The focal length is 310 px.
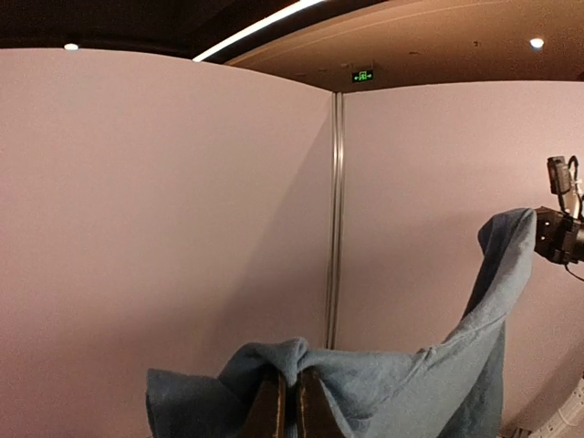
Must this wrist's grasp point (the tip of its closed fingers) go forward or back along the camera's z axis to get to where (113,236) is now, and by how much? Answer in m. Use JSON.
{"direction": "forward", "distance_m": 0.483}

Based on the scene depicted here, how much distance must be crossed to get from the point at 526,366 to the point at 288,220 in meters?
0.79

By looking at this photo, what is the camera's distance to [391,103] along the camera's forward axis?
82.8cm

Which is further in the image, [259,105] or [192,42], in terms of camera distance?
[192,42]

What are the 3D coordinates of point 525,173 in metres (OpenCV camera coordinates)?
(0.551, -0.096, 0.580)

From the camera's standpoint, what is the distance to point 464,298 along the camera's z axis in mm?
710

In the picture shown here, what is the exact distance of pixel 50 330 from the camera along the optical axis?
0.49 meters

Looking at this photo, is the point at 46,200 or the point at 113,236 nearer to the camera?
the point at 46,200

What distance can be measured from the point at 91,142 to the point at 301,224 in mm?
620

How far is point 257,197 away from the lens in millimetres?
814

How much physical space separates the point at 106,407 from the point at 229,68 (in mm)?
893

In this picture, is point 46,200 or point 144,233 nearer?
point 46,200

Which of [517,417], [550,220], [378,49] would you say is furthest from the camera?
[378,49]

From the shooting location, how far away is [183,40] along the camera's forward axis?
231.5 cm

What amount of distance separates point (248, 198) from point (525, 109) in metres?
0.73

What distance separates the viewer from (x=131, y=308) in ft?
2.01

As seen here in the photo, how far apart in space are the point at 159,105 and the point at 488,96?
2.551ft

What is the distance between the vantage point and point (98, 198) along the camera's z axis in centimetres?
54.7

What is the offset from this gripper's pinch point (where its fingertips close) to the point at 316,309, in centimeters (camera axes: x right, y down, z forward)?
(9.2, 27.5, 94.1)

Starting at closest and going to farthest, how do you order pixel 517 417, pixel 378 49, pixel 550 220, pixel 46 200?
pixel 550 220
pixel 46 200
pixel 517 417
pixel 378 49

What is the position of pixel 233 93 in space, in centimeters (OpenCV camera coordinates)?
(-13.9, -30.0, 72.2)

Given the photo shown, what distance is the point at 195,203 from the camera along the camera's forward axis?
698mm

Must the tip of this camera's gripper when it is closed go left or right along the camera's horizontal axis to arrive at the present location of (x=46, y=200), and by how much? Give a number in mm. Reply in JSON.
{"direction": "left", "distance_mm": 469}

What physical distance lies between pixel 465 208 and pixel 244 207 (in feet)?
1.86

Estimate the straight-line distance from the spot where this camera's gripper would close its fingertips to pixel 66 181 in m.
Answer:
0.60

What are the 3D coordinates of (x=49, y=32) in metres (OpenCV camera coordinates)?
(-1.943, -1.480, 1.697)

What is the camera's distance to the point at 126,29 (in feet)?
6.80
